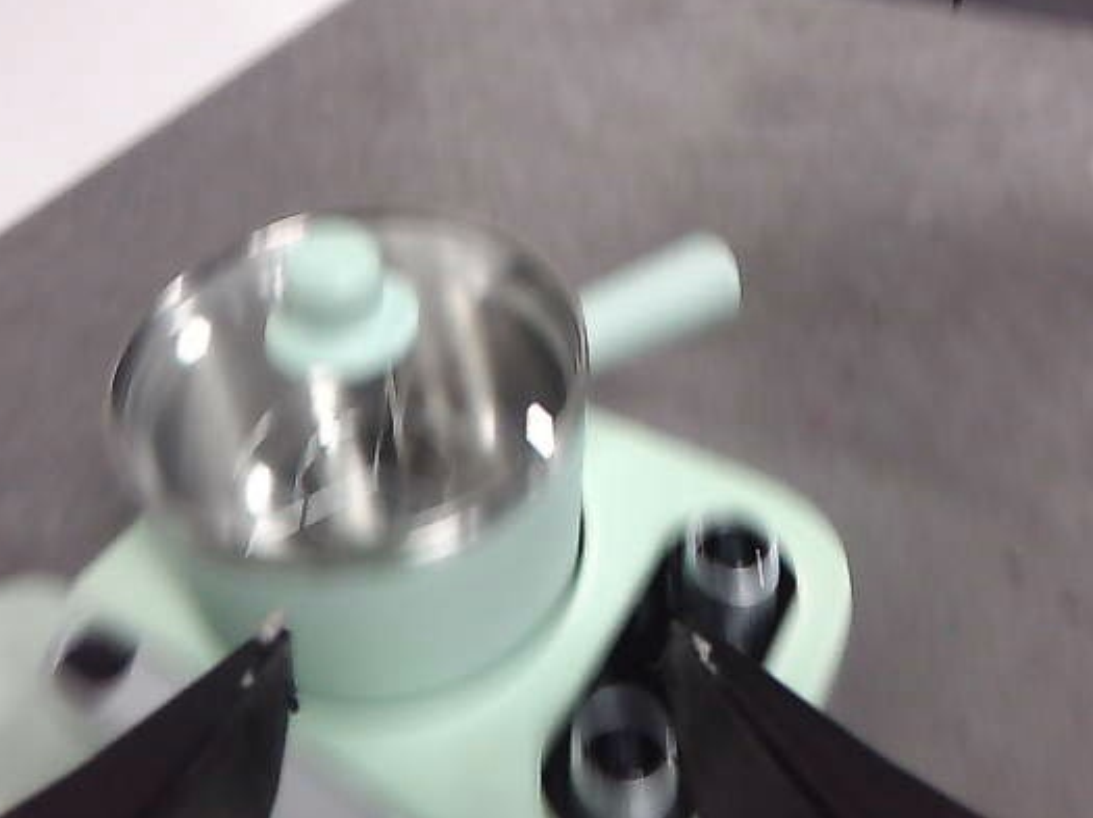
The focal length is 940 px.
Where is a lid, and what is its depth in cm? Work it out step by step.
Location: (394, 331)
Edges: (113, 386), (581, 386)
Size in pixels = 581 − 113 = 468 px
Physical size ≈ 15.8 cm
Depth = focal length × physical size / size in pixels = 940 × 15.8 / 468 = 31.7 cm
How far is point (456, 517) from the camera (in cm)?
27.1
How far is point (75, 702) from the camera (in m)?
0.262
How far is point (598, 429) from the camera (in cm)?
40.6
